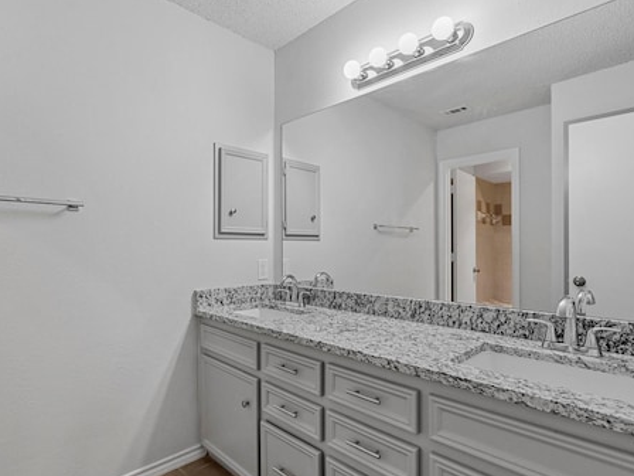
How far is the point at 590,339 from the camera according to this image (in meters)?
1.26

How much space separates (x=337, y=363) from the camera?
4.45 feet

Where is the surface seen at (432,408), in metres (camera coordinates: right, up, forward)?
(0.33, -0.49, 1.10)

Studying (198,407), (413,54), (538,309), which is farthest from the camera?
(198,407)

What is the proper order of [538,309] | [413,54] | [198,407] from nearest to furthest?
1. [538,309]
2. [413,54]
3. [198,407]

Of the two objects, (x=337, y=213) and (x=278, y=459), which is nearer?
(x=278, y=459)

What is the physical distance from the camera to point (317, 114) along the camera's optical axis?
2236 mm

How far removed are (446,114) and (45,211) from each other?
5.85ft

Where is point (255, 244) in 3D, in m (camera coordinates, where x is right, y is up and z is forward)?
(-0.39, -0.04, 2.37)

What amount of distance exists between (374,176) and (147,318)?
138 cm

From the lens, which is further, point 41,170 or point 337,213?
point 337,213

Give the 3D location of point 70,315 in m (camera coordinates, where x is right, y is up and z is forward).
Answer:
(-1.11, -0.35, 1.61)

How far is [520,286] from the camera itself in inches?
59.1

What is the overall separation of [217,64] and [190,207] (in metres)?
0.86

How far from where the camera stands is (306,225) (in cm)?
229

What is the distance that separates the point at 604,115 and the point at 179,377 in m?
2.17

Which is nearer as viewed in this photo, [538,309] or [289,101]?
[538,309]

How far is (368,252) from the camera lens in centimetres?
203

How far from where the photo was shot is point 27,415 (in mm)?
1479

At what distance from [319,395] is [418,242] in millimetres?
855

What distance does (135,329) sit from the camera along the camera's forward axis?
1.82 m

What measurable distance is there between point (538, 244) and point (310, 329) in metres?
0.93

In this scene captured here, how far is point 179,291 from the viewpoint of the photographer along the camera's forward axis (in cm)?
200
